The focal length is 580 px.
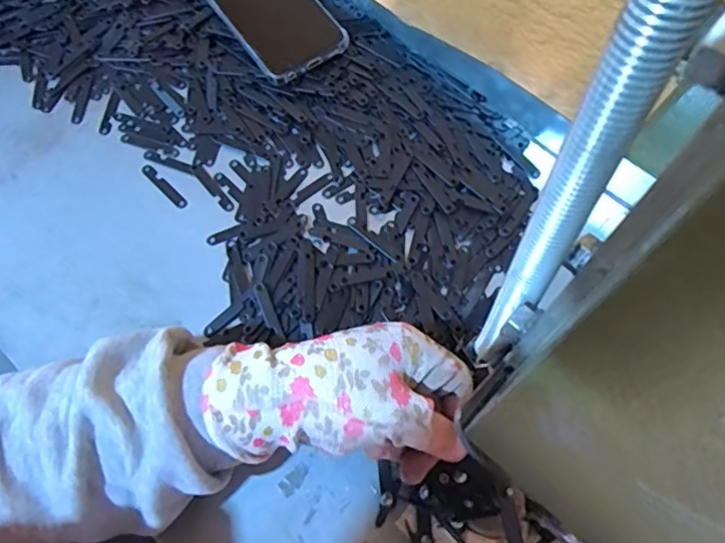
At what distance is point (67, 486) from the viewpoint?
277 millimetres

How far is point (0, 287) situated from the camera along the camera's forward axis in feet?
1.337

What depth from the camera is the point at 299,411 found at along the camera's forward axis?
0.287 m

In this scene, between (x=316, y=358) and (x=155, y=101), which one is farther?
(x=155, y=101)

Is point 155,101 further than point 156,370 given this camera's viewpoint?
Yes

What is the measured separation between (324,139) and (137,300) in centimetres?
18.9

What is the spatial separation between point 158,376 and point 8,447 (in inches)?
3.33

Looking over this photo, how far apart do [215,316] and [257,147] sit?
14.5 cm

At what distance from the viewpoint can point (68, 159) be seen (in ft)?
1.509

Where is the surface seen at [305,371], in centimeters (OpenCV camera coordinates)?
(-2.9, 5.0, 29.2)

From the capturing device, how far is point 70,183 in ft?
1.470

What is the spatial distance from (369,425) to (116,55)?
16.16 inches

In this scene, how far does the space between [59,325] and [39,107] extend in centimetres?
20.2

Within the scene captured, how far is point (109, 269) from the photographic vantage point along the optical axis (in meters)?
0.416

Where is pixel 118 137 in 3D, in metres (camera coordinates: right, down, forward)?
(-0.199, -0.109, 0.468)

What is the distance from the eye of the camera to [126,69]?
0.496m

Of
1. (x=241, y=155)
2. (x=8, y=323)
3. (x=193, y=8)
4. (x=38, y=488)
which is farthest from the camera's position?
(x=193, y=8)

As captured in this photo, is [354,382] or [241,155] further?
[241,155]

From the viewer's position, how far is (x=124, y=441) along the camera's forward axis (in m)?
0.284

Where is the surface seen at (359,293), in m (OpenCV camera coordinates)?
(-0.003, 0.015, 0.407)

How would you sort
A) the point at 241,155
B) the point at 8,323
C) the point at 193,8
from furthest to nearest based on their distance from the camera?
the point at 193,8 → the point at 241,155 → the point at 8,323

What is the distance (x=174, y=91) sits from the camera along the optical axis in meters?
0.489

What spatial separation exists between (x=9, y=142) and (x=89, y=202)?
9.8cm
